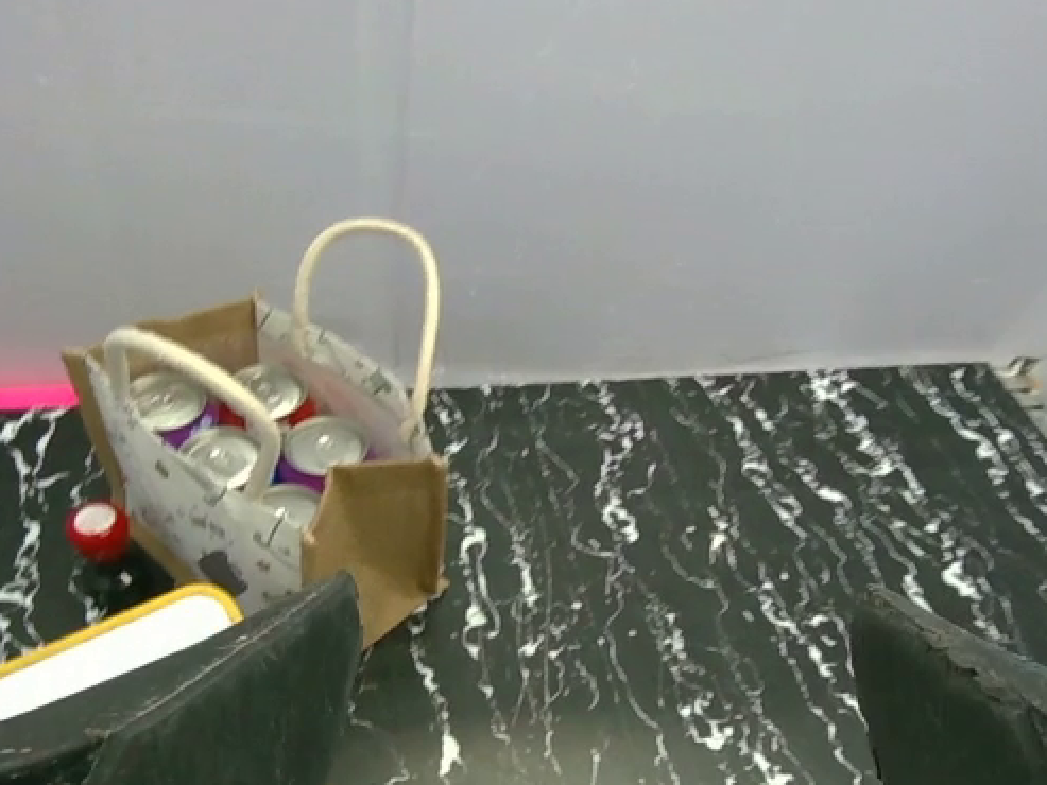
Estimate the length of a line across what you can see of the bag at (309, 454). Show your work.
Actual span: about 25.3 cm
Edges: (238, 302), (391, 627)
Span in pixels = sqrt((391 - 238)^2 + (627 - 302)^2) = 359 px
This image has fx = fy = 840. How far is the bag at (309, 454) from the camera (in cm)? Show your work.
Depth = focal length * actual span / span in pixels = 840 * 25.3 / 359 = 59.2 cm
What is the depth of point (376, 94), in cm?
59.7
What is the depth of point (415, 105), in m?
0.61
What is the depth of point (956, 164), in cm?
78.2
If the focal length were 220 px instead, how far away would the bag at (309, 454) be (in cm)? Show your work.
Depth = focal length * actual span / span in pixels = 220 * 25.3 / 359 = 15.5 cm
